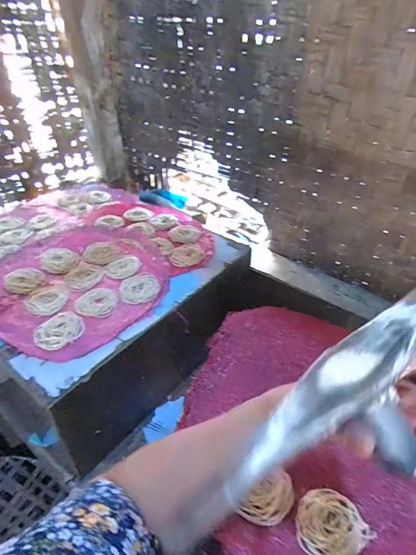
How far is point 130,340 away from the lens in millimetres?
577

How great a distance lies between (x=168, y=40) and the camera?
3.040 feet

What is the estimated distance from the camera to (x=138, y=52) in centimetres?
102.0

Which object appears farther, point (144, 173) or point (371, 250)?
point (144, 173)

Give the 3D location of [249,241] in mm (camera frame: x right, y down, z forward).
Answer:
(131, -116, 1103)

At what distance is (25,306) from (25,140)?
2.348 ft

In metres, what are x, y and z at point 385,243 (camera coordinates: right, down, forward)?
(0.416, -0.080, 0.813)

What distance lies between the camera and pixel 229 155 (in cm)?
101.6

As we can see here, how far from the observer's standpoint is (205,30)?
33.48 inches

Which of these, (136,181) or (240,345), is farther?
(136,181)

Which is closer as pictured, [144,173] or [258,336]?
[258,336]

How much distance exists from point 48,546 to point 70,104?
124.9 centimetres

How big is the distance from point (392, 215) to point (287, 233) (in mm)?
293

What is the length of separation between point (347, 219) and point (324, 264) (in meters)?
0.15

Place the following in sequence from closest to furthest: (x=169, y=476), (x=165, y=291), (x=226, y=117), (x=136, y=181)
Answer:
(x=169, y=476) → (x=165, y=291) → (x=226, y=117) → (x=136, y=181)

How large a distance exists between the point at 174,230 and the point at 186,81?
0.43 meters

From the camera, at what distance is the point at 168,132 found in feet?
3.71

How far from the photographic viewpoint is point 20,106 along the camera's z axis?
1.04m

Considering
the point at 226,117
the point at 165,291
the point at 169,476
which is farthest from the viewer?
the point at 226,117

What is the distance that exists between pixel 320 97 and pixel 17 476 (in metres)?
1.50

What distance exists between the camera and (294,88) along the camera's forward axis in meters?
0.77

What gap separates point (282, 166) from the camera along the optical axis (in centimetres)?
90.3

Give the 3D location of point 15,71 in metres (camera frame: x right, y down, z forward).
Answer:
(-0.552, -0.590, 0.991)
